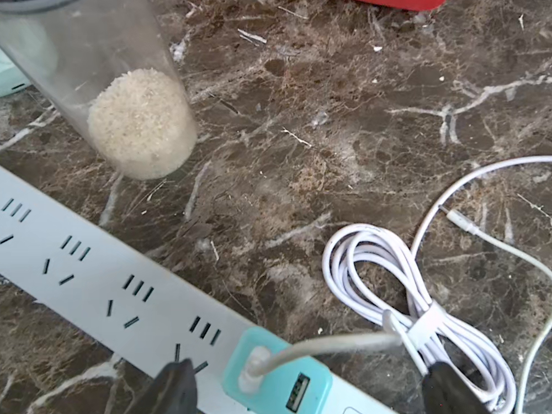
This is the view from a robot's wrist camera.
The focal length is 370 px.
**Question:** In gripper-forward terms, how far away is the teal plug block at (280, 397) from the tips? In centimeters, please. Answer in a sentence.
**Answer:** The teal plug block at (280, 397) is 2.9 centimetres ahead.

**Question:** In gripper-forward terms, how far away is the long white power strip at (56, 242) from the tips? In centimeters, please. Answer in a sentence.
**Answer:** The long white power strip at (56, 242) is 10.2 centimetres ahead.

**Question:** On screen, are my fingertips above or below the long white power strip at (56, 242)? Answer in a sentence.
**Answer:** The fingertips appear below the long white power strip at (56, 242) in the picture.

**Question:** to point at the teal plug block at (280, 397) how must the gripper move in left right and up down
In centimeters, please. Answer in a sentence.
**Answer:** Move 1.0 centimetres to the left and 4.9 centimetres down.

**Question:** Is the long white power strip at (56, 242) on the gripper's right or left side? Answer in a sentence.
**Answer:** For the long white power strip at (56, 242), it's left.

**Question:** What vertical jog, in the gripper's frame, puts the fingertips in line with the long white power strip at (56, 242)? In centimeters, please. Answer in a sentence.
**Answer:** The up/down move of the end effector in its own frame that lines it up with the long white power strip at (56, 242) is 3.6 centimetres down.

